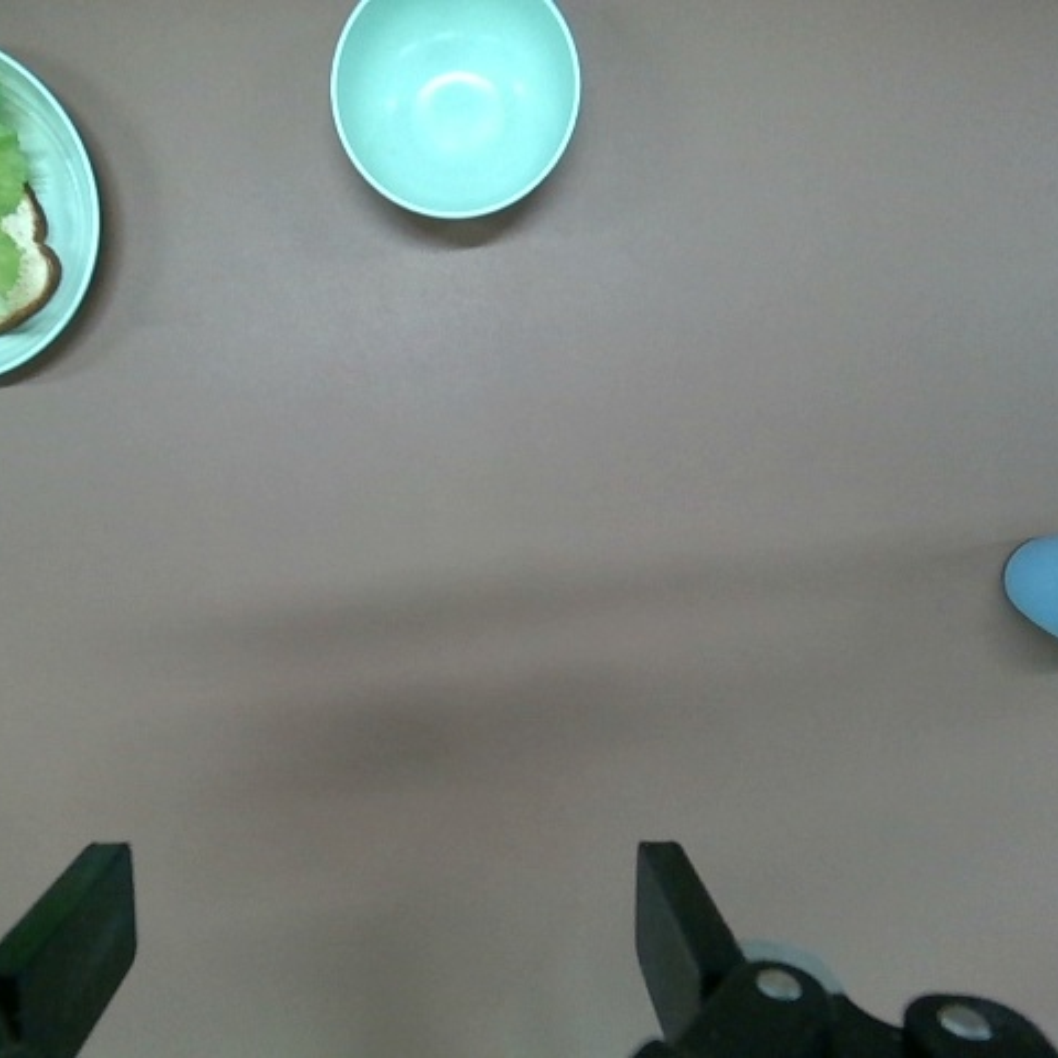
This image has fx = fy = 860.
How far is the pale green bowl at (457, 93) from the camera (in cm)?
47.4
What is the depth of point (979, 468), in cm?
54.7
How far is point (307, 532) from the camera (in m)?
0.551
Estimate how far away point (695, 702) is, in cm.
57.0
